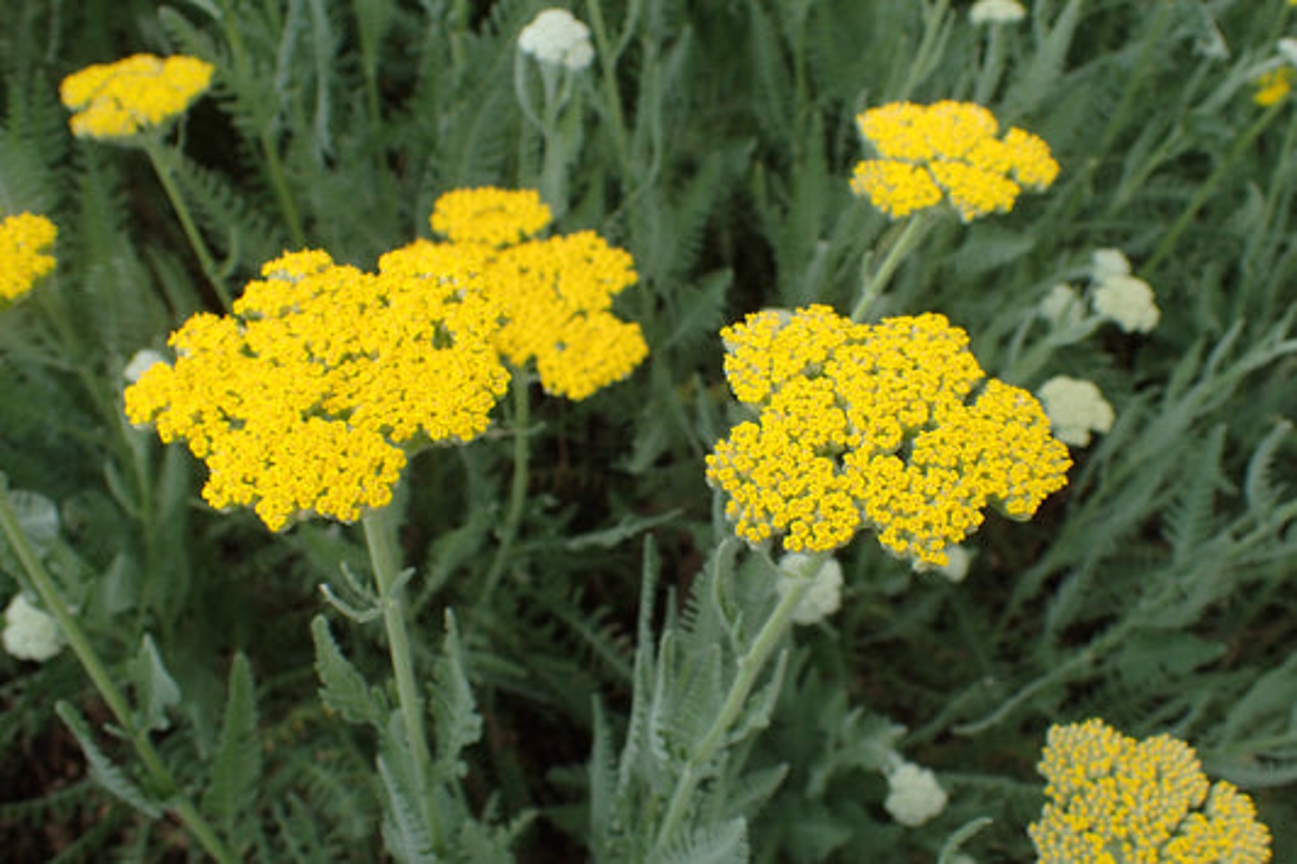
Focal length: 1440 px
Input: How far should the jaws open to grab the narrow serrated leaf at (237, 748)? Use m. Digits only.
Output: 0.011
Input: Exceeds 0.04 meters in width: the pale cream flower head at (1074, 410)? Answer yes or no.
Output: no
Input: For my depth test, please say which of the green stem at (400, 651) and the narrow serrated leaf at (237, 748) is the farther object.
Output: narrow serrated leaf
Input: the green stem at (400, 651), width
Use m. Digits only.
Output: 0.004
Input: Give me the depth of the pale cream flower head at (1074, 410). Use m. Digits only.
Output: 0.440
